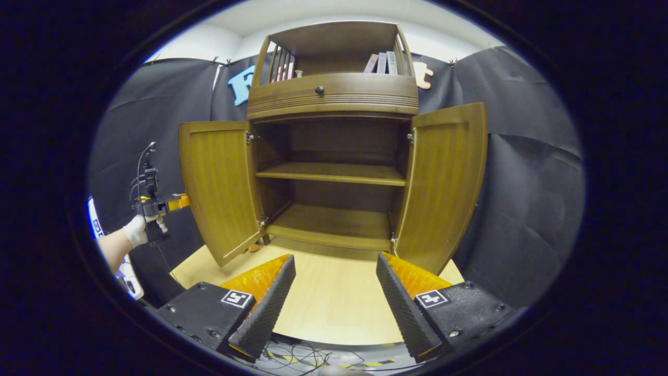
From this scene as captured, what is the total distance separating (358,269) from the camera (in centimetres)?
58.9

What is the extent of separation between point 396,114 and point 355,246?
53.2cm

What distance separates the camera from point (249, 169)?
0.538m

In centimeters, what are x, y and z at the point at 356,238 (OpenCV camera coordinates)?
(8.9, 21.5, 64.4)

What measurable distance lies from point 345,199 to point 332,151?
0.964 feet

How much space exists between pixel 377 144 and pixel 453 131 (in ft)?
1.852

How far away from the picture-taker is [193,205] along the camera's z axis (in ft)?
1.063

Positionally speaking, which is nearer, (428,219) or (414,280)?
(414,280)

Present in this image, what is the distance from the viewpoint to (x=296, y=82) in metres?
0.411

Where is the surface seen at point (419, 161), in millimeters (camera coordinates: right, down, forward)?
(226, -93, 394)

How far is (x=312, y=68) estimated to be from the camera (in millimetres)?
691

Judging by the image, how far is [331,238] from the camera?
64.1cm

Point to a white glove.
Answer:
(136, 232)

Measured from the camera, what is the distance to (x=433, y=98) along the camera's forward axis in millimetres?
801

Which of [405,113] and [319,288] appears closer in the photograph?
[405,113]

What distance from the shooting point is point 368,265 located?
60.7 centimetres

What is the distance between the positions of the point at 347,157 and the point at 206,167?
0.627 meters

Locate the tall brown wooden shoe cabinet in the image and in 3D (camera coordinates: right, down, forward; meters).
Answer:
(334, 100), at (-0.001, -0.304, 0.417)

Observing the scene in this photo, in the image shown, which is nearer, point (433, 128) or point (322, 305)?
point (433, 128)
